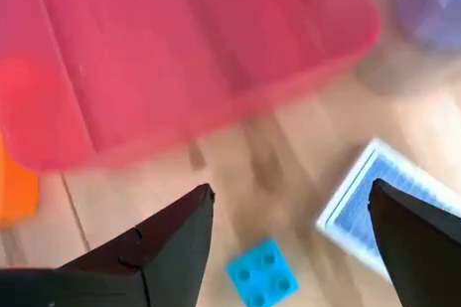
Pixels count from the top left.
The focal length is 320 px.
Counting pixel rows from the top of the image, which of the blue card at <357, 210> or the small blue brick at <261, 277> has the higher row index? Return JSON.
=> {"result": "the small blue brick"}
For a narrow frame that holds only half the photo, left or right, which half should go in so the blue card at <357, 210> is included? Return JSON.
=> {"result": "right"}
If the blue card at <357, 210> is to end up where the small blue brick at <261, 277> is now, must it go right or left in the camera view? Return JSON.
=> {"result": "left"}
